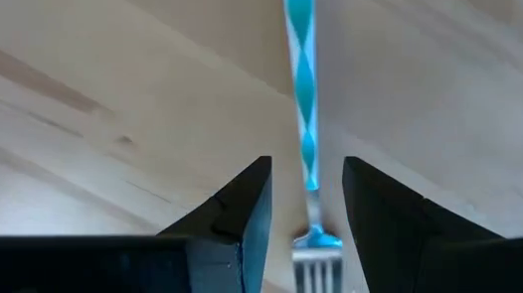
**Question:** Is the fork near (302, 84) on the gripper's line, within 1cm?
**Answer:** nope

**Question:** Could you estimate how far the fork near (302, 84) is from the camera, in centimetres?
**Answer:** 12

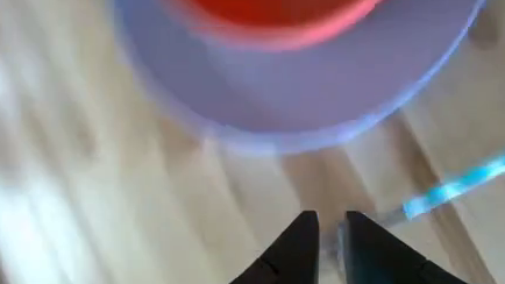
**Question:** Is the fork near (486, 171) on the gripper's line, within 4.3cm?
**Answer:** nope

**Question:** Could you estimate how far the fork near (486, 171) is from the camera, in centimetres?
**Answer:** 22

